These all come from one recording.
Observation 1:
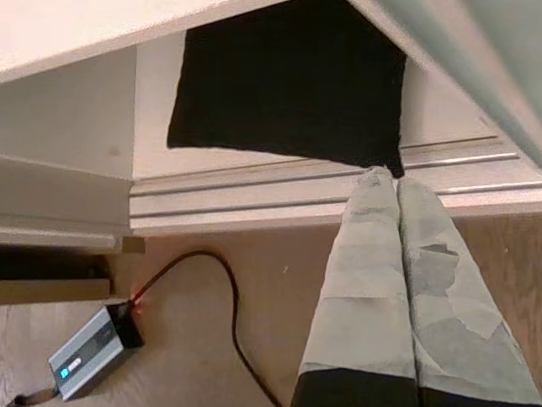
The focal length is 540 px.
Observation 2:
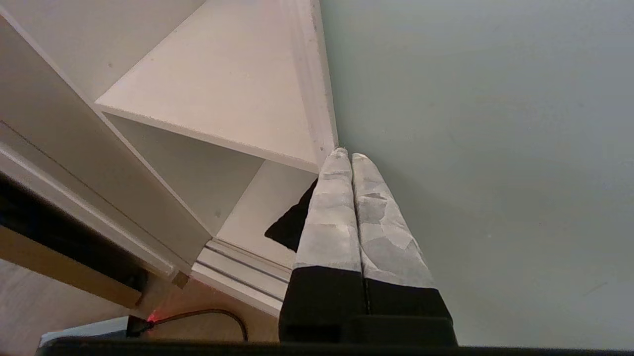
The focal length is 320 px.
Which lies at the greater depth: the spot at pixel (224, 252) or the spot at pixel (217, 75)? Between the spot at pixel (224, 252) and the spot at pixel (217, 75), the greater distance from the camera belongs to the spot at pixel (224, 252).
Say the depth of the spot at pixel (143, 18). The distance between the lens and the spot at pixel (143, 18) is 50.8 centimetres.
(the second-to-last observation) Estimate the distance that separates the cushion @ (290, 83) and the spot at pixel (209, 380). Measured in 3D, the distance from the cushion @ (290, 83) to the spot at pixel (209, 380) is 59.6 centimetres.
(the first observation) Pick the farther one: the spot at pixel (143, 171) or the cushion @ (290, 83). Of the spot at pixel (143, 171) and the cushion @ (290, 83), the more distant from the viewpoint is the spot at pixel (143, 171).
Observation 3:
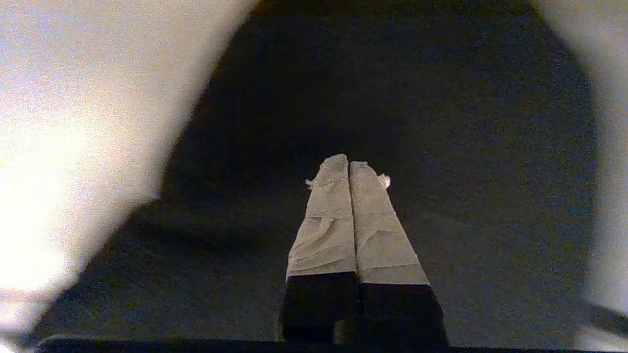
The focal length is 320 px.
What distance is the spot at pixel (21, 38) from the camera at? The distance from the camera to the spot at pixel (21, 38) is 24.0 centimetres.
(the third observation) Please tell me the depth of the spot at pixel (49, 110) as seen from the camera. By my estimate, the spot at pixel (49, 110) is 24.7 centimetres from the camera.
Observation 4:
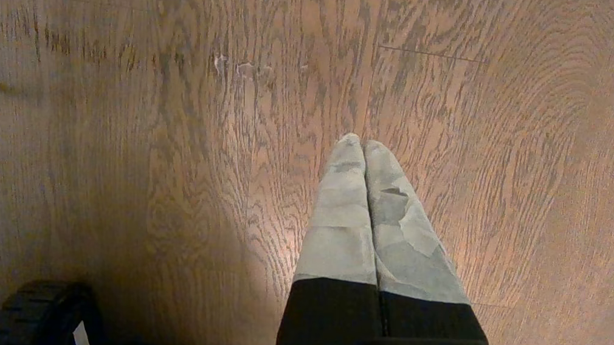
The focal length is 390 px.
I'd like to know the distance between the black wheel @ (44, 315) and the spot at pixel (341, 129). The distance from the black wheel @ (44, 315) to the spot at pixel (341, 129) is 42.3 centimetres.
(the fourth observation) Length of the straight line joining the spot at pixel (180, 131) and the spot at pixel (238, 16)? The spot at pixel (238, 16) lies at a distance from the spot at pixel (180, 131) of about 16.0 centimetres.
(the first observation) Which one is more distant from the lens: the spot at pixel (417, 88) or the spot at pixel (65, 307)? Between the spot at pixel (417, 88) and the spot at pixel (65, 307), the more distant from the lens is the spot at pixel (65, 307).
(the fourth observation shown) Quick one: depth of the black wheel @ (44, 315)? The black wheel @ (44, 315) appears at a camera distance of 47.4 centimetres.
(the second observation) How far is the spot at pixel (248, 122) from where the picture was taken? The spot at pixel (248, 122) has a depth from the camera of 37.8 centimetres.
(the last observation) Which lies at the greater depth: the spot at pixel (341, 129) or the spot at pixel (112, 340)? Comparing how far the spot at pixel (341, 129) and the spot at pixel (112, 340) are from the camera, the farther is the spot at pixel (112, 340).
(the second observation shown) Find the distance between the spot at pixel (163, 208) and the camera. From the lens, the spot at pixel (163, 208) is about 67.8 centimetres away.
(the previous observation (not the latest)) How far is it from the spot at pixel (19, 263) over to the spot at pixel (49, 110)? Between the spot at pixel (19, 263) and the spot at pixel (49, 110), the distance is 12.2 centimetres.
